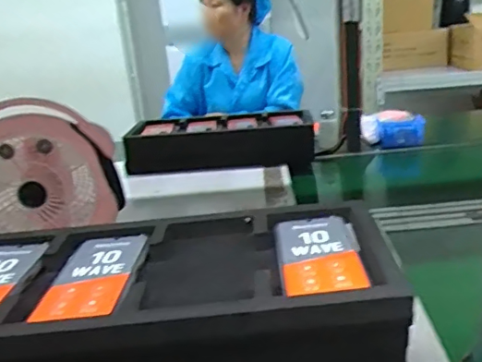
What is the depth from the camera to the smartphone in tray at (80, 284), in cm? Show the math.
Opposite edges: (26, 321), (147, 237)
Real size across the line of sight ~ 15.1 cm
Apparent size = sqrt((147 - 26)**2 + (321 - 237)**2) = 147 px
Focal length ~ 540 px
Depth = focal length * real size / apparent size = 540 * 15.1 / 147 = 55.5 cm
